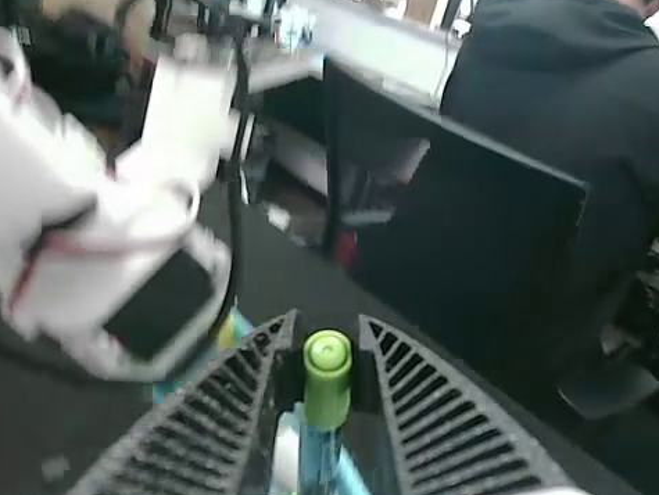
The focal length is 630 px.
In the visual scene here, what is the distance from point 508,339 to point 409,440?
0.697 metres

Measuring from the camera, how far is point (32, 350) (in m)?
0.388

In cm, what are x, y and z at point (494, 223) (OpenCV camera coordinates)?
(18.9, -2.7, 70.9)

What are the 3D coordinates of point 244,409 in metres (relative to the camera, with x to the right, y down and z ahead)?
(-0.013, 0.025, 0.099)

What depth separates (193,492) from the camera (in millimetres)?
83

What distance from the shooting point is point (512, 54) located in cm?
76.9

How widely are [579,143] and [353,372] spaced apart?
66.3 centimetres

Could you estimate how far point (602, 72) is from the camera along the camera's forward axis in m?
0.708

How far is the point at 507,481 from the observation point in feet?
0.278

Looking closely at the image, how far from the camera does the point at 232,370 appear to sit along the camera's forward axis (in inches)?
4.40

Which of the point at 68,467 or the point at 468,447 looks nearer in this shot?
the point at 468,447

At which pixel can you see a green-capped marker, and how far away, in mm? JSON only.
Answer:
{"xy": [326, 376], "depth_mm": 126}

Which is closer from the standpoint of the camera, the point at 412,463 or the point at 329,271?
the point at 412,463

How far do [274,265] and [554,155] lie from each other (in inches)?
14.61

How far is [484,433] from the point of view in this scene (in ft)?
0.304

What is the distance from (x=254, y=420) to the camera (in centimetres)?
9.8

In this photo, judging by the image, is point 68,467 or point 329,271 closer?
point 68,467
